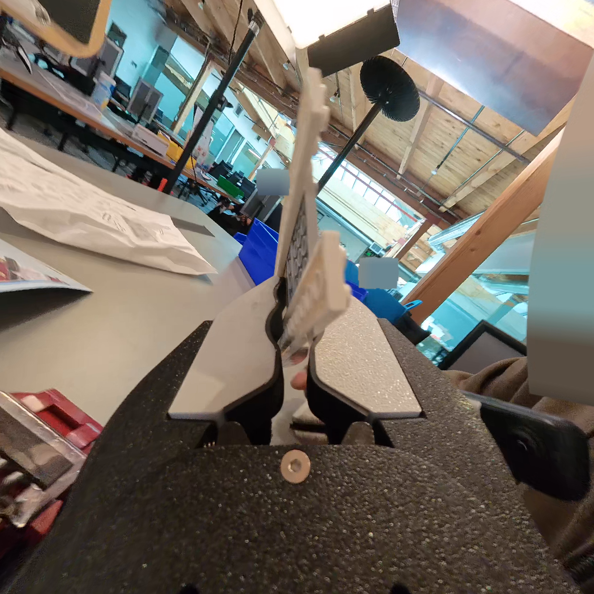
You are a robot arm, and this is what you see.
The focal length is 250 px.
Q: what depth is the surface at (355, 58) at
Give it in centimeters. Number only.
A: 62.0
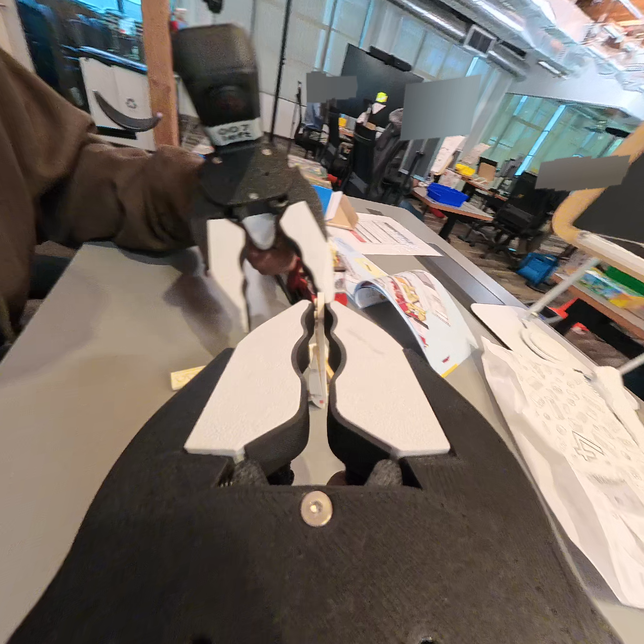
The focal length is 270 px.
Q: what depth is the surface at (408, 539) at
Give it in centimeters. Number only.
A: 4.6
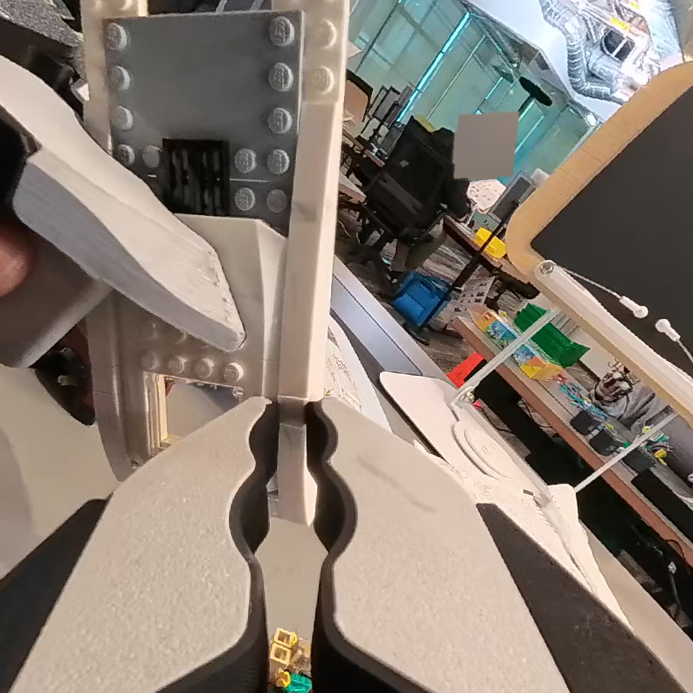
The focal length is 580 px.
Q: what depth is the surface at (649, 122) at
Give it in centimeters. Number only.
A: 59.9
